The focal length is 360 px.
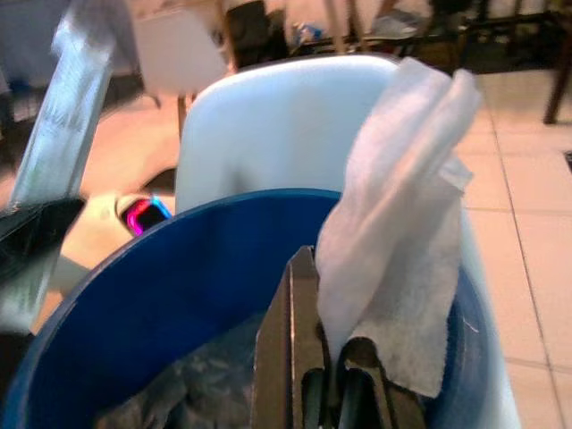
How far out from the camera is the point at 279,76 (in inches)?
16.23

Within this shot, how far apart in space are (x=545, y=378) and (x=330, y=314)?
1.100 meters

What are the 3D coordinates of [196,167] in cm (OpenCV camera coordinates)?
(-11.1, -5.1, 45.2)

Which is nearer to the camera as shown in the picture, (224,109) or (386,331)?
(386,331)

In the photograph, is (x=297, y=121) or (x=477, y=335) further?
(x=297, y=121)

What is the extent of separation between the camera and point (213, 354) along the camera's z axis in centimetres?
37.6

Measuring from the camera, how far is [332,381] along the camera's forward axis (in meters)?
0.065

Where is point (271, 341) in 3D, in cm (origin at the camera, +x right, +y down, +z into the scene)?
(-0.3, 2.5, 6.8)

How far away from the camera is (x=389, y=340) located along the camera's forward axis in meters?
0.068

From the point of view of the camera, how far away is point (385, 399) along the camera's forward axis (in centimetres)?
6.0

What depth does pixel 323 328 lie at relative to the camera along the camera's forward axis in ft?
0.229

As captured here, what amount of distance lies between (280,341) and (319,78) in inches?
14.75

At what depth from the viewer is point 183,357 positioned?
384 millimetres

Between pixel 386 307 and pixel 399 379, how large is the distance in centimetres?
1.3

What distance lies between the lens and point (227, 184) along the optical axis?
44.8cm

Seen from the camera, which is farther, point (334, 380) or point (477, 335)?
point (477, 335)

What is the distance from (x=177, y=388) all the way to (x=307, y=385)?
33.4 centimetres
